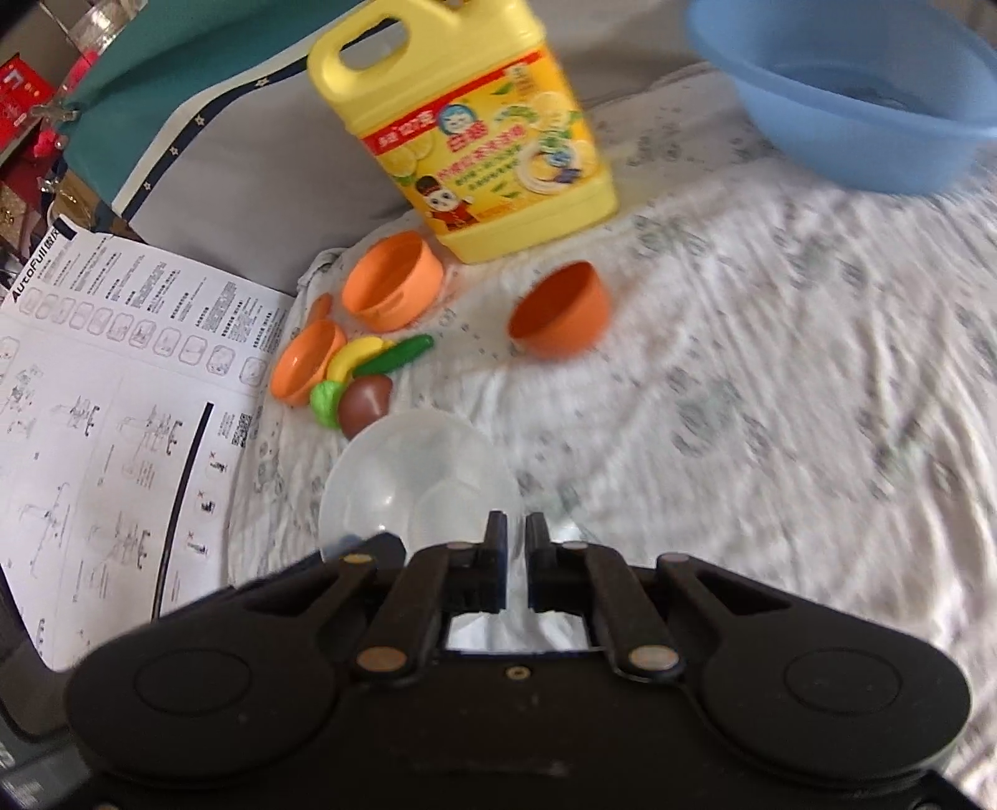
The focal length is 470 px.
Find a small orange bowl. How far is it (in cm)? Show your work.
Position in the image: (562, 319)
Opposite edges: (528, 351), (600, 280)
Span in pixels = √((600 - 528)² + (351 - 280)²) = 101 px
Physical span ≈ 5.8 cm
Distance from the camera = focal length × physical span / span in pixels = 470 × 5.8 / 101 = 27.0 cm
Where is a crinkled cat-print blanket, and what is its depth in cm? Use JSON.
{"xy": [784, 406], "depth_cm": 21.3}
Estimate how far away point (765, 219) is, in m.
0.26
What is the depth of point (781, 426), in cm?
21.0
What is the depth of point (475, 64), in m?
0.22
